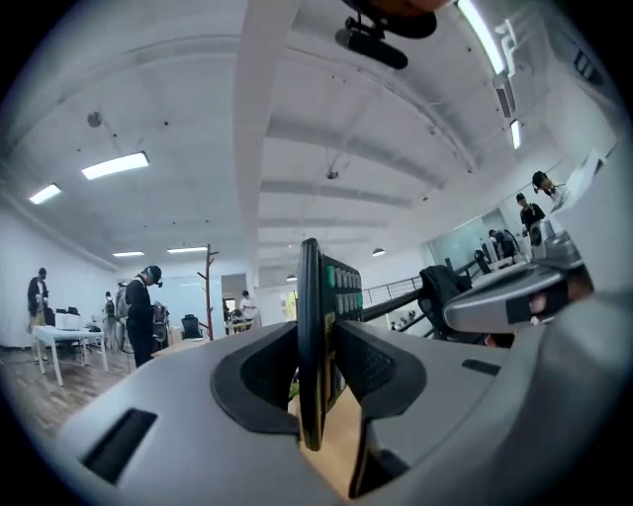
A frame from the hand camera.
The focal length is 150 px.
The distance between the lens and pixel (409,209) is five hundred fifty-two centimetres.
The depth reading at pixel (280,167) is two hundred eighty-six centimetres.
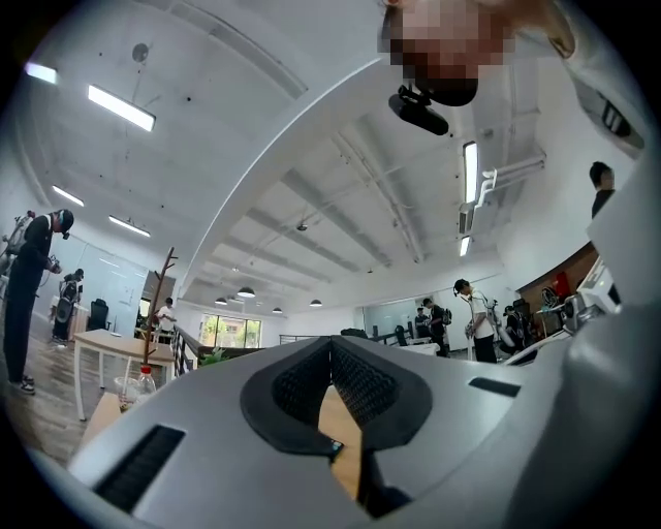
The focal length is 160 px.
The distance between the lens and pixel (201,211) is three hundred fourteen centimetres.
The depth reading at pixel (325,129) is seventy-five centimetres.
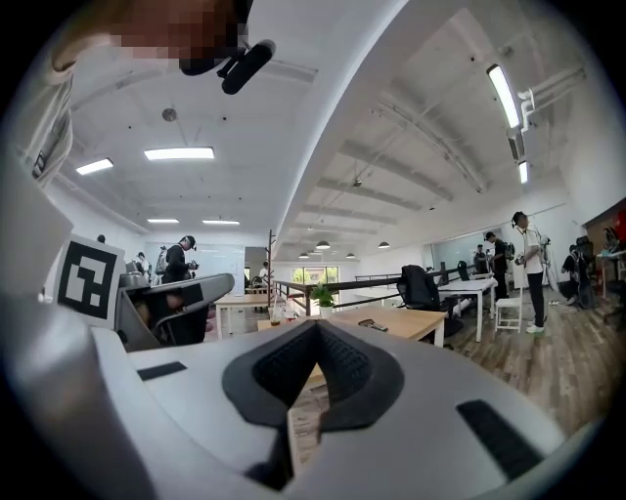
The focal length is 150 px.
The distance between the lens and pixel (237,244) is five hundred fifty centimetres.
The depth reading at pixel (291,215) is two hundred fifty-three centimetres.
